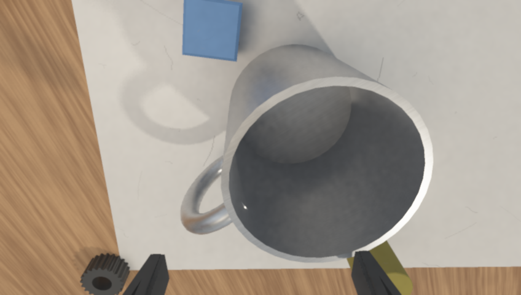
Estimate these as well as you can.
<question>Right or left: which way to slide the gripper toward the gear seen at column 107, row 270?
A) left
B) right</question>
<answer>A) left</answer>
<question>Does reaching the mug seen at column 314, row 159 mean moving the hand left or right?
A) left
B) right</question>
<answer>B) right</answer>
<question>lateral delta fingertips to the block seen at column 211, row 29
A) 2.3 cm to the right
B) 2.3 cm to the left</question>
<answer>B) 2.3 cm to the left</answer>
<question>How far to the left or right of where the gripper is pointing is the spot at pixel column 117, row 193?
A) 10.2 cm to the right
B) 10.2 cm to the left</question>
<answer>B) 10.2 cm to the left</answer>
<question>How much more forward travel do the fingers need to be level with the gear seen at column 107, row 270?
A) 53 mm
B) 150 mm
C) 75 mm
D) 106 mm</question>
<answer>C) 75 mm</answer>
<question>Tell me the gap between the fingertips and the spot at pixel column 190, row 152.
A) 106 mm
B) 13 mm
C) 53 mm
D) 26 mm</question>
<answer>A) 106 mm</answer>
